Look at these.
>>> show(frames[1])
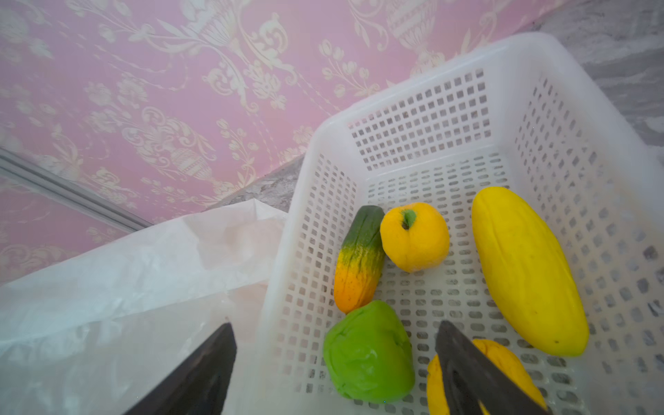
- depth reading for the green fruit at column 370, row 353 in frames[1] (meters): 0.180
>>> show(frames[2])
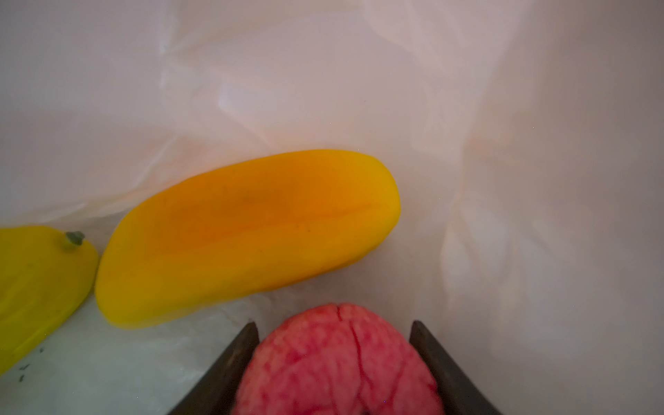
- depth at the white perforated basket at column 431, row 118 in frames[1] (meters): 0.289
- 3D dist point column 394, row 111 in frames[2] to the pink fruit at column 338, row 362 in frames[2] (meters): 0.150
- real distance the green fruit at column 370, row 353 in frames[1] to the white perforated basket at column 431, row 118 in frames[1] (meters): 0.251
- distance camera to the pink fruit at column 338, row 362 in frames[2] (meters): 0.064
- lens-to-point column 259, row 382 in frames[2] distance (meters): 0.062
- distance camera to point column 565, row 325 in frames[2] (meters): 0.122
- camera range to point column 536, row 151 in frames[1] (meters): 0.223
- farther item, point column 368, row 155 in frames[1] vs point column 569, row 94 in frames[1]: point column 368, row 155 in frames[1]
